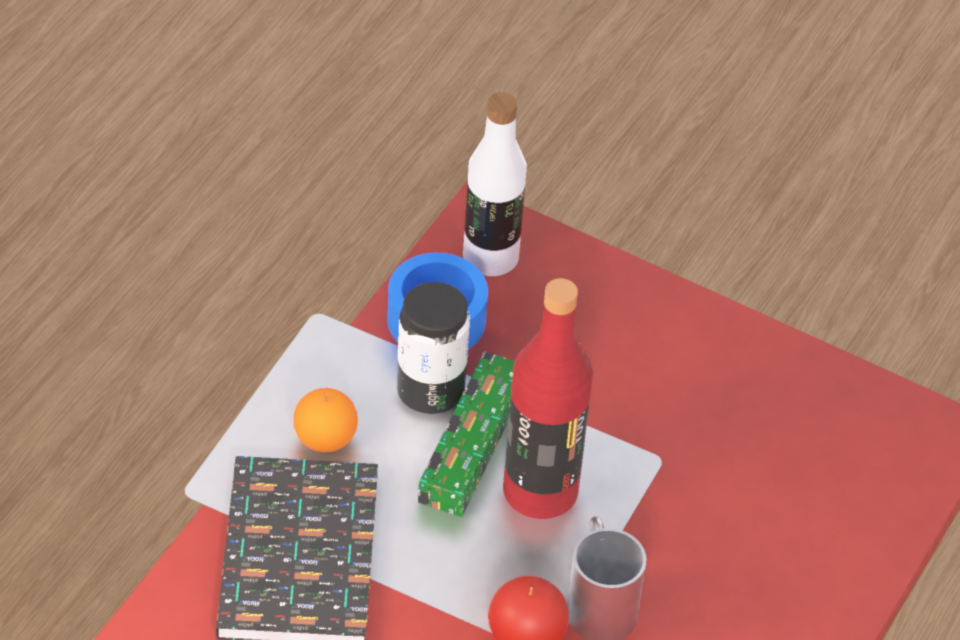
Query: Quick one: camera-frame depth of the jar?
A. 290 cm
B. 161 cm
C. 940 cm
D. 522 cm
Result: A. 290 cm
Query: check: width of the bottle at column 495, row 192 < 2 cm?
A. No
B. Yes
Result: A. No
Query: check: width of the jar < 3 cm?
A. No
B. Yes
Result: A. No
